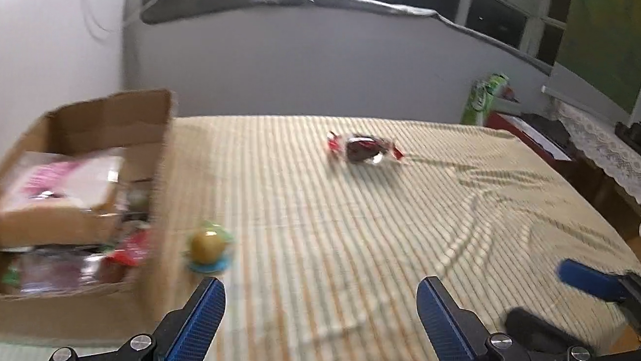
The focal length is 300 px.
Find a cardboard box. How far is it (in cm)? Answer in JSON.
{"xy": [110, 313], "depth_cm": 10.8}
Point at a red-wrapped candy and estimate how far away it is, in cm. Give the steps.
Pixel: (357, 149)
Opposite edges: (328, 147), (399, 150)
Span in the image = sqrt((399 - 328)^2 + (150 - 147)^2) = 71 px
Physical span ≈ 7.9 cm
Depth = focal length * physical span / span in the image = 300 * 7.9 / 71 = 33.4 cm
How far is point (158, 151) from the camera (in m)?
0.29
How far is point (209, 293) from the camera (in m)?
0.10
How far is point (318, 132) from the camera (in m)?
0.37
